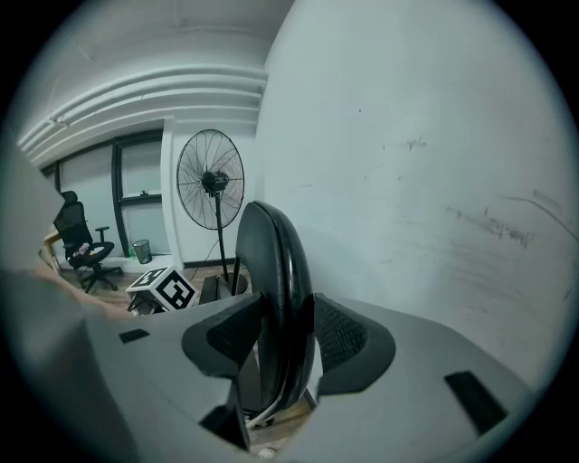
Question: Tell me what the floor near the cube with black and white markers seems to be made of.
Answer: It seems to be made of wood or wood-look planks.

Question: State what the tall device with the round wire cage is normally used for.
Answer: Moving air to cool a room

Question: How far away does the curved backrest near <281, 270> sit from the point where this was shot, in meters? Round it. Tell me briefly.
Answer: That's 0.10 m.

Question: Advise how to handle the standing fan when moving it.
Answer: Switch it off and hold it by the pole, keeping fingers away from the blades.

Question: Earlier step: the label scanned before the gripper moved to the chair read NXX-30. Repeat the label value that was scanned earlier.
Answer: The label scanned earlier read NXX-30.

